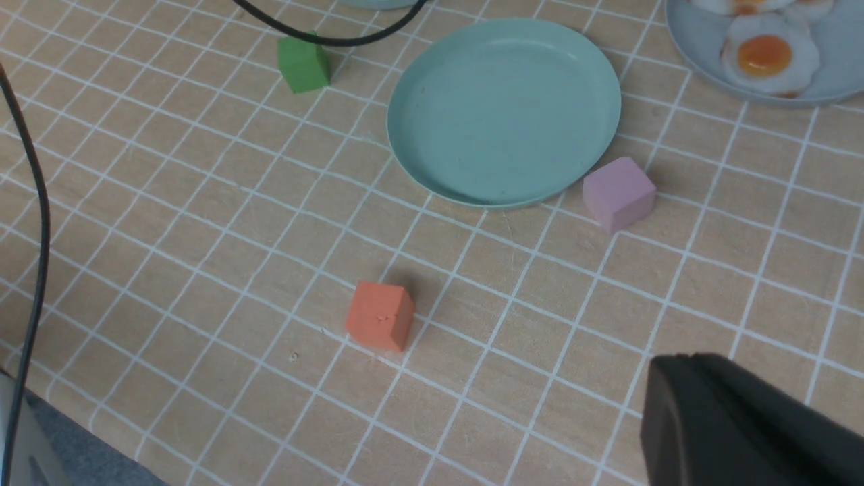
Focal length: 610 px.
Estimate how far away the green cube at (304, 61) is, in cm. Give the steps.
True size ≈ 4.2 cm
Endpoints: (279, 68), (326, 57)
Size in the image = sqrt((326 - 279)^2 + (68 - 57)^2) = 48 px
Distance from the camera = focal length * true size / size in the image = 610 * 4.2 / 48 = 53.4 cm
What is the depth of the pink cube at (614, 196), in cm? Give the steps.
True size ≈ 4.5 cm
Endpoints: (590, 210), (647, 178)
Size in the image = sqrt((647 - 590)^2 + (210 - 178)^2) = 65 px
Distance from the camera = focal length * true size / size in the image = 610 * 4.5 / 65 = 42.2 cm
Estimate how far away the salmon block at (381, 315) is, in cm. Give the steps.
True size ≈ 4.5 cm
Endpoints: (350, 309), (412, 322)
Size in the image = sqrt((412 - 350)^2 + (322 - 309)^2) = 63 px
Distance from the camera = focal length * true size / size in the image = 610 * 4.5 / 63 = 43.6 cm
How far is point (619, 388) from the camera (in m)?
0.397
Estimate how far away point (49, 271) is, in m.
0.519
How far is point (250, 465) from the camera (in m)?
0.417
